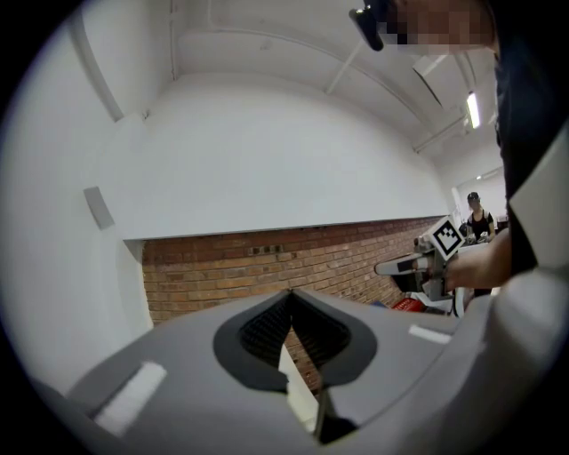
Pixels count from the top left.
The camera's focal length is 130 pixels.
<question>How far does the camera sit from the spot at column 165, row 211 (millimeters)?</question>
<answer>537 millimeters</answer>
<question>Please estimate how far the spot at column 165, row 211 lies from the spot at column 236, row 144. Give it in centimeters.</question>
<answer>55.1 centimeters</answer>
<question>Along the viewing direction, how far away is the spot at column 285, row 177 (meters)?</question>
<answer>0.772 meters</answer>
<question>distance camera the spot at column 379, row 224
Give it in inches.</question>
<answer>46.0 inches</answer>
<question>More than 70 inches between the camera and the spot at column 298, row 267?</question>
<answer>nope</answer>
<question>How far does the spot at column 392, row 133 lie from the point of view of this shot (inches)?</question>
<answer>61.3 inches</answer>
